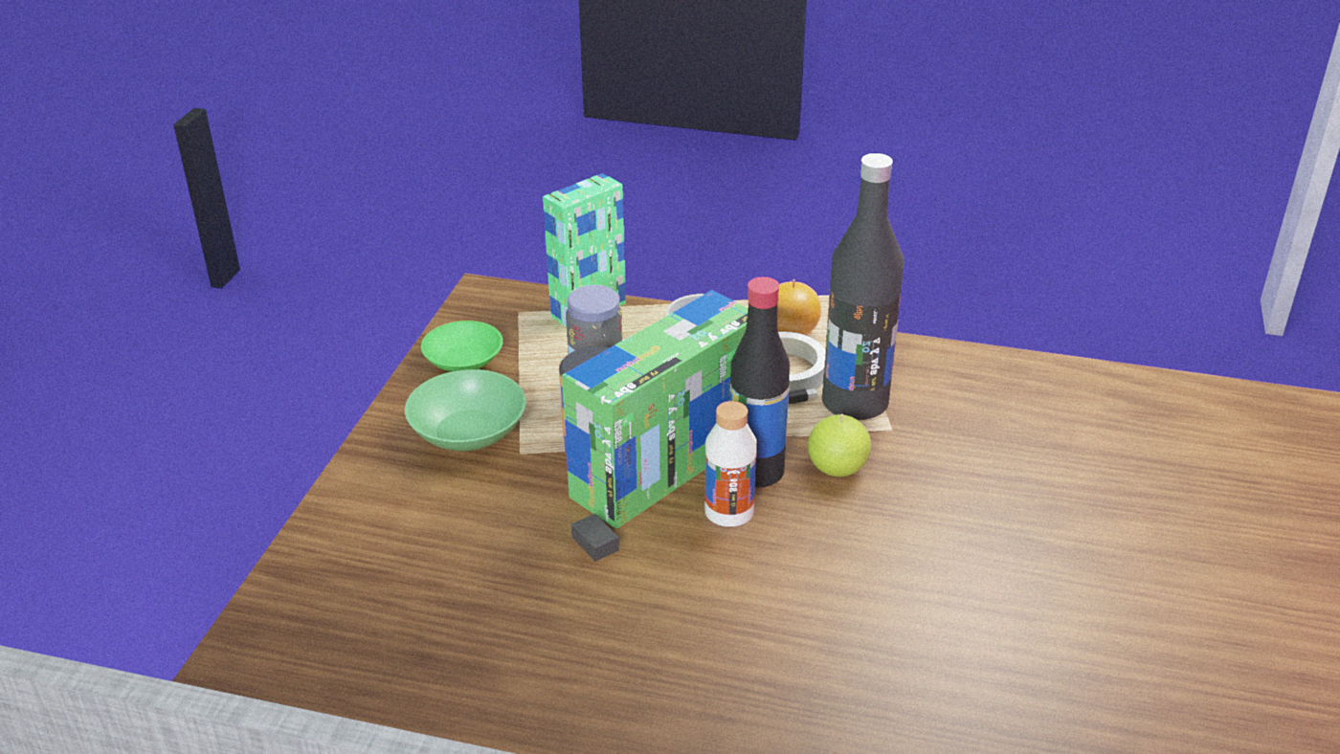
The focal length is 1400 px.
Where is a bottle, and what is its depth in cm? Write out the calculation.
Pixel: (763, 380)
Edges: (731, 381), (789, 383)
Span in pixels = √((789 - 731)² + (383 - 381)²) = 58 px
Physical span ≈ 5.8 cm
Distance = focal length · physical span / span in pixels = 1400 · 5.8 / 58 = 140.0 cm
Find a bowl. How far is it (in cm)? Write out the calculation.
Pixel: (465, 409)
Edges: (405, 410), (523, 410)
Span in pixels = 523 - 405 = 118 px
Physical span ≈ 12.8 cm
Distance = focal length · physical span / span in pixels = 1400 · 12.8 / 118 = 151.9 cm
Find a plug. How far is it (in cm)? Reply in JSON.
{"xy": [801, 395], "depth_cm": 157.8}
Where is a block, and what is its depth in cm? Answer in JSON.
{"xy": [595, 537], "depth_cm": 137.7}
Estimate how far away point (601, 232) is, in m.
1.668
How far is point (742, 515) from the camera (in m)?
1.415
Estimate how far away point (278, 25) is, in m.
4.967
